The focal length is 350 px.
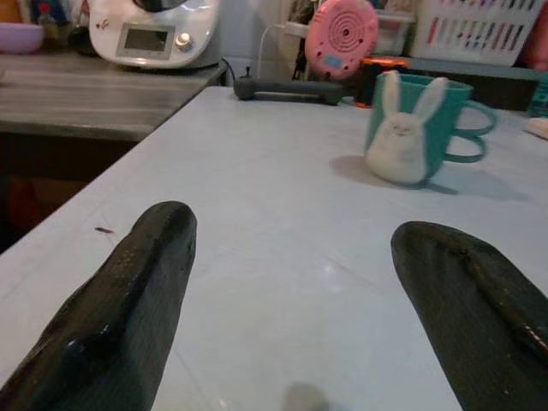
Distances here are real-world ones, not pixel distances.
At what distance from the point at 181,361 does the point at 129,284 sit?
102mm

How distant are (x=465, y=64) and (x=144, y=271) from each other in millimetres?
808

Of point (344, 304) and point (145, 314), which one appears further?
point (344, 304)

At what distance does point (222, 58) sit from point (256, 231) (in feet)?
3.061

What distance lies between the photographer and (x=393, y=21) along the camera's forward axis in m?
0.692

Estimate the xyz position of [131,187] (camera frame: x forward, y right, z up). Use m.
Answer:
(0.293, -0.123, 0.014)

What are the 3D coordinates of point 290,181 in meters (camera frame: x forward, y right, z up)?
(0.328, 0.012, 0.022)

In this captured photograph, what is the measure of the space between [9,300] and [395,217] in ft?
0.831

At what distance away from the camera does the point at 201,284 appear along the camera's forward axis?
19.3 centimetres

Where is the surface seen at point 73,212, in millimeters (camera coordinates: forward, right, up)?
(249, -147, -6)

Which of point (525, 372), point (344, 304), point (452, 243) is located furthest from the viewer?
point (344, 304)

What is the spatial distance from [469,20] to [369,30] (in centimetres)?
19.5

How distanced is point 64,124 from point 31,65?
482 mm

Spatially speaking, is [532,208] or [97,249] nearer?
[97,249]

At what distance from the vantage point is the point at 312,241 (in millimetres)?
241

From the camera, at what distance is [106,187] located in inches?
11.37

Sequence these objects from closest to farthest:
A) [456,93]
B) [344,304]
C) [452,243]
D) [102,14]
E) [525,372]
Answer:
[525,372] < [452,243] < [344,304] < [456,93] < [102,14]

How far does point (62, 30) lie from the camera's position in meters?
0.959

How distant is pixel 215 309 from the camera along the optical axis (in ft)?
0.583

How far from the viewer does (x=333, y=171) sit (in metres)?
0.356

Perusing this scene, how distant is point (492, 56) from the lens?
69.4cm

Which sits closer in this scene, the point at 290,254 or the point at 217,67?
the point at 290,254

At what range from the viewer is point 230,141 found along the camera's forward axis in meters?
0.417
